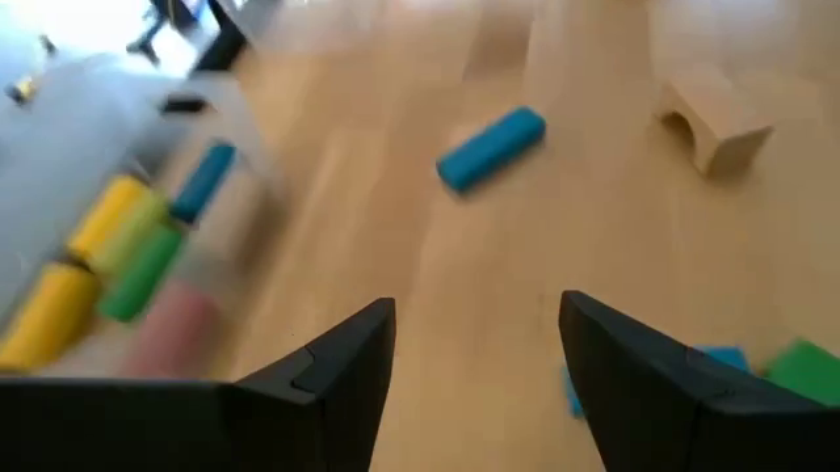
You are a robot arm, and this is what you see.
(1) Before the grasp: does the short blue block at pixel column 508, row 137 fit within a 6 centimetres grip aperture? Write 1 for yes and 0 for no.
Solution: 1
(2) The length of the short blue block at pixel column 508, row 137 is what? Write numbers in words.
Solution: Eight centimetres
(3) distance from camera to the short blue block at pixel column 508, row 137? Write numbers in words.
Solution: Twenty-eight centimetres
